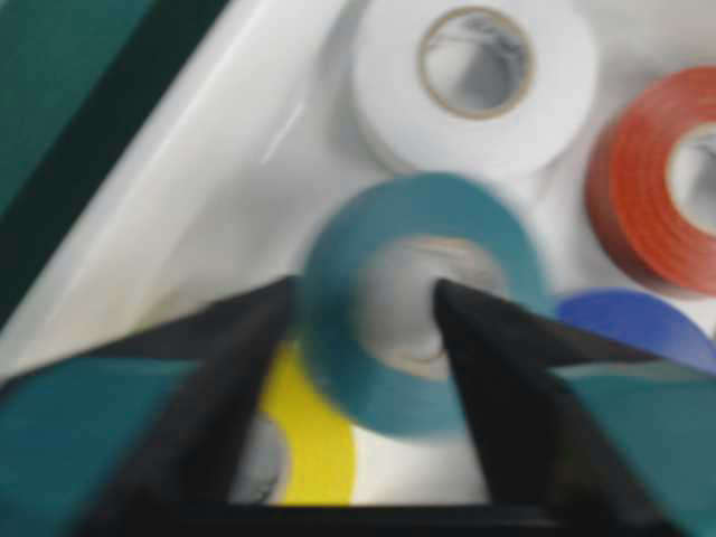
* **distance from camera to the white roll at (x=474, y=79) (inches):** 9.2
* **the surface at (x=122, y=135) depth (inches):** 9.2
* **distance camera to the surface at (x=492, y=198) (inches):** 6.9
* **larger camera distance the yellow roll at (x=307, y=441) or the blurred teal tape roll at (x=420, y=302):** yellow roll
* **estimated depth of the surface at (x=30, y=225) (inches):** 8.9
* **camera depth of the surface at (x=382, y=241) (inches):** 6.8
